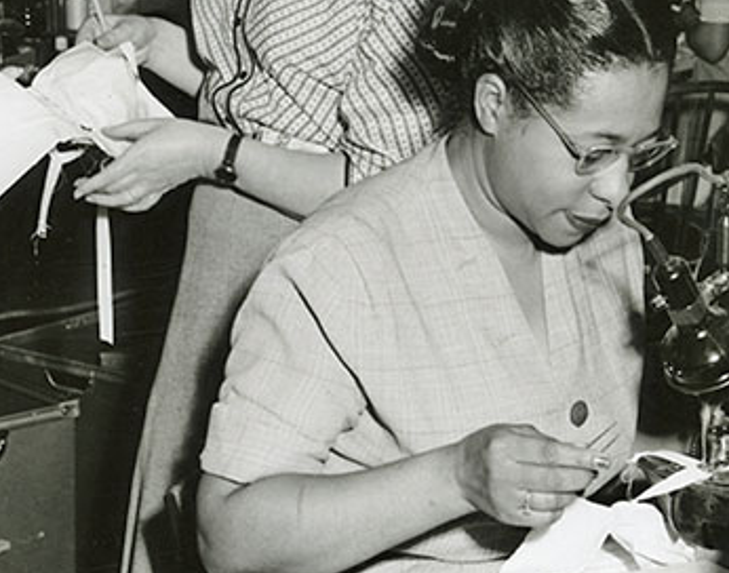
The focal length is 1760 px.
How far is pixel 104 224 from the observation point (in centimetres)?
286

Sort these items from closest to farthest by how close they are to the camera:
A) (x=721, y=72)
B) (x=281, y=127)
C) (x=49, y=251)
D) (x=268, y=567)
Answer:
(x=268, y=567), (x=281, y=127), (x=49, y=251), (x=721, y=72)

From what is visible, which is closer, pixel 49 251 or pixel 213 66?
pixel 213 66

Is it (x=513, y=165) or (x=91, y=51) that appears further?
(x=91, y=51)

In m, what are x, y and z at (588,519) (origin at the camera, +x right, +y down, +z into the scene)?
(0.21, 0.22, 1.68)

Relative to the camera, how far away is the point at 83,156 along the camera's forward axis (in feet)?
8.77

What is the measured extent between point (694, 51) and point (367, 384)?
424cm

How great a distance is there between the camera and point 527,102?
1.80 metres

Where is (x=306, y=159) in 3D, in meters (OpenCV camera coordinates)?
(-0.08, -0.17, 2.33)

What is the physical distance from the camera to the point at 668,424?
7.25 ft

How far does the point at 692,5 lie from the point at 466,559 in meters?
4.72

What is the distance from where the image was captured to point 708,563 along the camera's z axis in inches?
69.2

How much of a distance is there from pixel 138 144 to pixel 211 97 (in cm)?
22

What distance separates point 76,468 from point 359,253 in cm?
189

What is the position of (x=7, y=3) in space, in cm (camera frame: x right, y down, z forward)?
(-108, -86, 524)

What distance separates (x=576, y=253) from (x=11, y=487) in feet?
5.67

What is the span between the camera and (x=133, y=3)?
335 cm

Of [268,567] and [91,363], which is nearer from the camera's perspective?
[268,567]

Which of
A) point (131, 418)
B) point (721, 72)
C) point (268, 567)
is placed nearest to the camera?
point (268, 567)

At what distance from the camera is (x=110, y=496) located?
11.7 ft

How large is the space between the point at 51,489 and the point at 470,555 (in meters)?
1.79

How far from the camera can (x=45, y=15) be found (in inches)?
210

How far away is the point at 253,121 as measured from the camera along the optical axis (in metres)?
2.44
